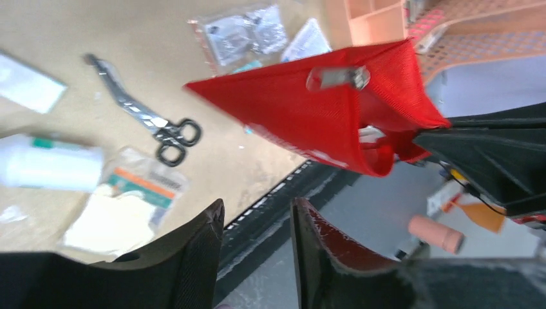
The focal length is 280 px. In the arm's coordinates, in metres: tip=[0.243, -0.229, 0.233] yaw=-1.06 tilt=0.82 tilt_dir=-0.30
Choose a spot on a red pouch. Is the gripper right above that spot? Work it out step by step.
Red pouch: at (310, 119)
Where the gripper would land: (150, 131)
Error right in the image ≈ 0.032 m
Error up in the image ≈ 0.042 m
Image right, in the arm's axes = (cos(yaw), sin(yaw)) = (cos(-1.06), sin(-1.06)) = (0.489, -0.872)
Image up, in the arm's axes = (-sin(yaw), cos(yaw)) = (0.872, 0.489)
Move = error right · image right + error up · image up = 0.032 · (0.489, -0.872) + 0.042 · (0.872, 0.489) = (0.052, -0.007) m
New position = tip + move = (0.243, -0.229) + (0.052, -0.007) = (0.295, -0.236) m
Length of the move = √(0.052² + (-0.007)²) = 0.052 m
Lined up (within 0.02 m)? 0.052 ≥ 0.02, so no
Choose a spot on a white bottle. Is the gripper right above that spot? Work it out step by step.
White bottle: at (46, 163)
Where the gripper would land: (150, 131)
Error right in the image ≈ -0.096 m
Error up in the image ≈ -0.008 m
Image right, in the arm's axes = (cos(yaw), sin(yaw)) = (cos(-1.06), sin(-1.06)) = (0.489, -0.872)
Image up, in the arm's axes = (-sin(yaw), cos(yaw)) = (0.872, 0.489)
Move = error right · image right + error up · image up = -0.096 · (0.489, -0.872) + (-0.008) · (0.872, 0.489) = (-0.054, 0.080) m
New position = tip + move = (0.243, -0.229) + (-0.054, 0.080) = (0.189, -0.149) m
Length of the move = √((-0.054)² + 0.080²) = 0.097 m
Lined up (within 0.02 m)? 0.097 ≥ 0.02, so no
